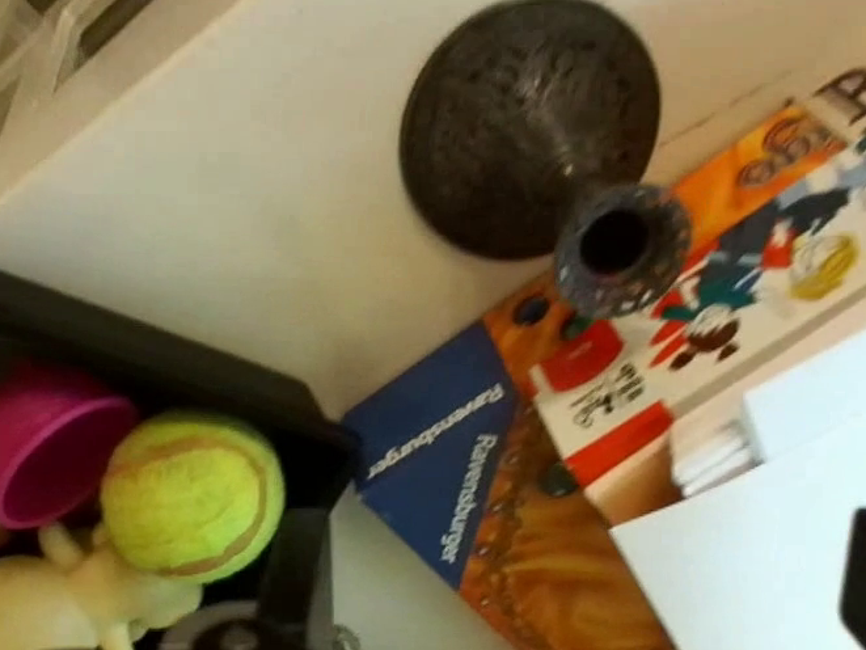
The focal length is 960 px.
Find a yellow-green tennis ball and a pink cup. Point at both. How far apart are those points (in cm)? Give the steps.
Yellow-green tennis ball: at (191, 496), depth ~ 31.8 cm
Pink cup: at (47, 446), depth ~ 33.4 cm
Offset across the image ~ 5.6 cm
Depth offset = 33.4 - 31.8 = 1.6 cm
Distance = sqrt(offset across the image**2 + depth offset**2) = sqrt(5.6**2 + 1.6**2) = 5.8 cm
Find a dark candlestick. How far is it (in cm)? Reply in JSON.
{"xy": [532, 127], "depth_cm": 31.7}
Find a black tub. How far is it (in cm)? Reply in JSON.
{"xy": [132, 347], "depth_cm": 31.2}
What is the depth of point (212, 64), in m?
0.302
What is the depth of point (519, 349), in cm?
35.5
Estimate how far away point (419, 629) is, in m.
0.489
